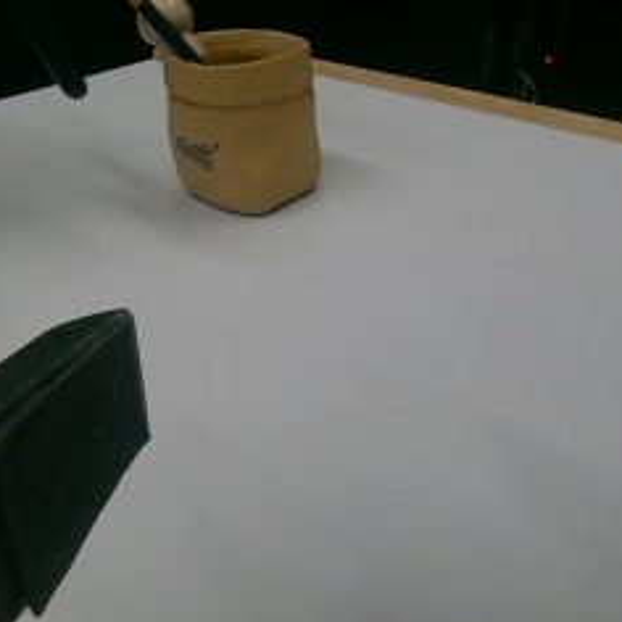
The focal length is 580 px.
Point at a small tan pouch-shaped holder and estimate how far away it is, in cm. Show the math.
Position in the image: (243, 133)
Opposite edges: (169, 128), (316, 115)
Apparent span = sqrt((316 - 169)^2 + (128 - 115)^2) = 148 px
True span: about 7.6 cm
Depth = focal length * true span / apparent span = 580 * 7.6 / 148 = 29.8 cm
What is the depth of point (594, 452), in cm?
17.8
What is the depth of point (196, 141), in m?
0.287
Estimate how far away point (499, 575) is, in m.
0.147
